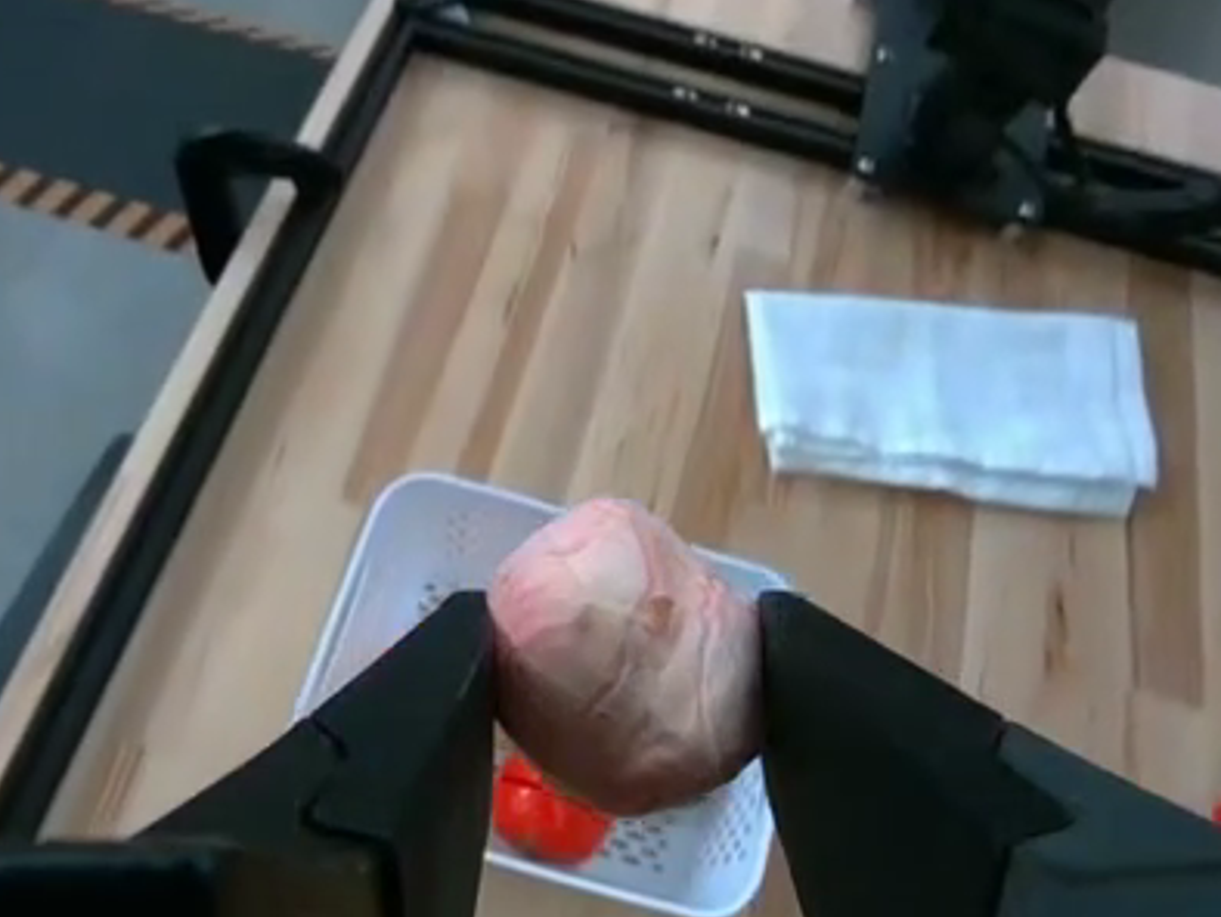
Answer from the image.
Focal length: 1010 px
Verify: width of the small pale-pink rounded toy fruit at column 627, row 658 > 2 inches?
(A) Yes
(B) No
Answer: B
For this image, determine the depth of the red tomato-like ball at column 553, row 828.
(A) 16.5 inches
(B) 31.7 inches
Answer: A
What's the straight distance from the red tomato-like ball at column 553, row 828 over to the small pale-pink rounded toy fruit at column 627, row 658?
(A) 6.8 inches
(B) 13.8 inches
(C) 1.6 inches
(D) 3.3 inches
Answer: B
